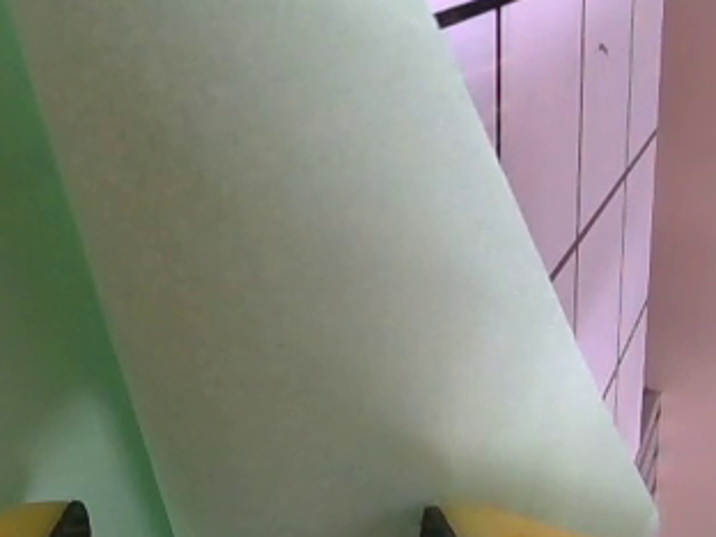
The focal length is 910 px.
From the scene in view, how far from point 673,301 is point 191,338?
0.595 m

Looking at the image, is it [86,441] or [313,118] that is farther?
[86,441]

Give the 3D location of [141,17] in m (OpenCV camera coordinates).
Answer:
(-0.019, -0.022, 0.075)

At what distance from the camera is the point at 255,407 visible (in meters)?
0.089

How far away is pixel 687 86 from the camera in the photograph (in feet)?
1.914

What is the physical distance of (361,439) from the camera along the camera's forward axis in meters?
0.091

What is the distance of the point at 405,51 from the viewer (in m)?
0.083

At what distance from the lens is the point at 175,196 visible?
81 millimetres

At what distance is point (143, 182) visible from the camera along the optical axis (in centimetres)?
8.1

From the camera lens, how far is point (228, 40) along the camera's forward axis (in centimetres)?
7.7

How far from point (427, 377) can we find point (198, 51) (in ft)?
0.126

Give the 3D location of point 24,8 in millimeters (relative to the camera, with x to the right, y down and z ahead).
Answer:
(-29, -23, 75)

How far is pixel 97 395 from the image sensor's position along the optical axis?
111 millimetres

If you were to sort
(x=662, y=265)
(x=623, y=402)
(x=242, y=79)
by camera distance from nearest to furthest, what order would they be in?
(x=242, y=79) → (x=623, y=402) → (x=662, y=265)

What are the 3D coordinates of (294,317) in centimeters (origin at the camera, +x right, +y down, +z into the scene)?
(-0.6, 0.5, 8.6)

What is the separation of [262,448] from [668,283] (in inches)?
23.00

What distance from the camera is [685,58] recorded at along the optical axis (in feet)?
1.896

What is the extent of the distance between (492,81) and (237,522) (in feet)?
0.559

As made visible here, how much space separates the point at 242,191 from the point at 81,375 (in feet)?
0.131

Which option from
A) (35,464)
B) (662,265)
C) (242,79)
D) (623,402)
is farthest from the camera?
(662,265)

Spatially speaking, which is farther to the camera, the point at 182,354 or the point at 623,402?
the point at 623,402

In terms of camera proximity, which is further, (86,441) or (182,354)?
(86,441)
